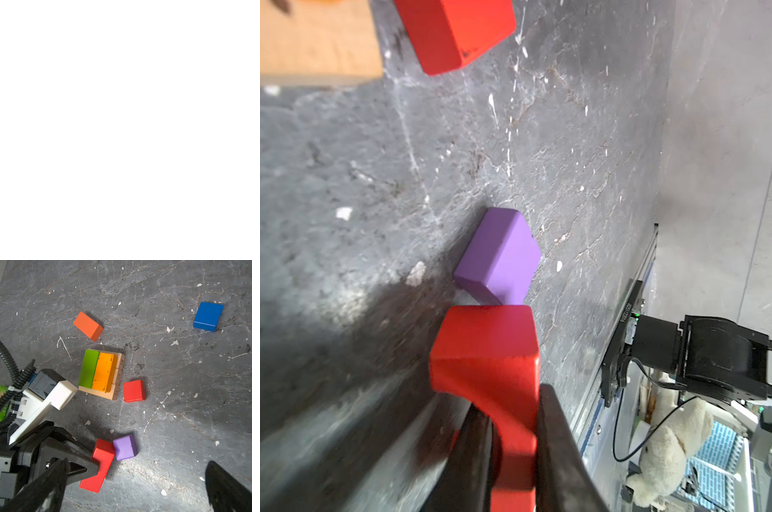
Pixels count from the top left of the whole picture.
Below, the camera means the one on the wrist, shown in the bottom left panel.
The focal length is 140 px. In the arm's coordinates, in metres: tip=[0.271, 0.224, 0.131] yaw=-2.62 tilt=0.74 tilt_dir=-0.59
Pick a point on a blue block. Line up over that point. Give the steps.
Blue block: at (208, 316)
Where the gripper would land: (166, 438)
Error right in the picture ≈ 0.066 m
Error up in the picture ≈ 0.155 m
Picture right, in the arm's axes = (cos(yaw), sin(yaw)) = (cos(-2.62), sin(-2.62)) = (-0.867, -0.498)
Picture up, in the arm's axes = (-sin(yaw), cos(yaw)) = (0.498, -0.867)
Move = error right × picture right + error up × picture up = 0.066 × (-0.867, -0.498) + 0.155 × (0.498, -0.867) = (0.020, -0.167) m
Target = tip + move = (0.271, 0.224) + (0.020, -0.167) = (0.291, 0.057) m
Distance to move = √(0.020² + (-0.167)²) = 0.168 m
Already lined up (within 0.02 m)? 0.168 ≥ 0.02, so no
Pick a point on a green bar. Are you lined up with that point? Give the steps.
Green bar: at (88, 367)
Where the gripper would land: (166, 438)
Error right in the picture ≈ -0.120 m
Error up in the picture ≈ 0.105 m
Picture right, in the arm's axes = (cos(yaw), sin(yaw)) = (cos(-2.62), sin(-2.62)) = (-0.867, -0.498)
Picture up, in the arm's axes = (-sin(yaw), cos(yaw)) = (0.498, -0.867)
Move = error right × picture right + error up × picture up = -0.120 × (-0.867, -0.498) + 0.105 × (0.498, -0.867) = (0.156, -0.031) m
Target = tip + move = (0.271, 0.224) + (0.156, -0.031) = (0.427, 0.193) m
Distance to move = √(0.156² + (-0.031)²) = 0.159 m
Lined up (within 0.02 m)? 0.159 ≥ 0.02, so no
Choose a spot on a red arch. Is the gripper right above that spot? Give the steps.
Red arch: at (101, 463)
Where the gripper would land: (166, 438)
Error right in the picture ≈ -0.090 m
Error up in the picture ≈ -0.032 m
Picture right, in the arm's axes = (cos(yaw), sin(yaw)) = (cos(-2.62), sin(-2.62)) = (-0.867, -0.498)
Picture up, in the arm's axes = (-sin(yaw), cos(yaw)) = (0.498, -0.867)
Move = error right × picture right + error up × picture up = -0.090 × (-0.867, -0.498) + (-0.032) × (0.498, -0.867) = (0.062, 0.073) m
Target = tip + move = (0.271, 0.224) + (0.062, 0.073) = (0.333, 0.297) m
Distance to move = √(0.062² + 0.073²) = 0.096 m
Lined up (within 0.02 m)? 0.096 ≥ 0.02, so no
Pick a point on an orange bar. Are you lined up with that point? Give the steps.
Orange bar: at (103, 374)
Where the gripper would land: (166, 438)
Error right in the picture ≈ -0.090 m
Error up in the picture ≈ 0.091 m
Picture right, in the arm's axes = (cos(yaw), sin(yaw)) = (cos(-2.62), sin(-2.62)) = (-0.867, -0.498)
Picture up, in the arm's axes = (-sin(yaw), cos(yaw)) = (0.498, -0.867)
Move = error right × picture right + error up × picture up = -0.090 × (-0.867, -0.498) + 0.091 × (0.498, -0.867) = (0.123, -0.034) m
Target = tip + move = (0.271, 0.224) + (0.123, -0.034) = (0.394, 0.190) m
Distance to move = √(0.123² + (-0.034)²) = 0.128 m
Lined up (within 0.02 m)? 0.128 ≥ 0.02, so no
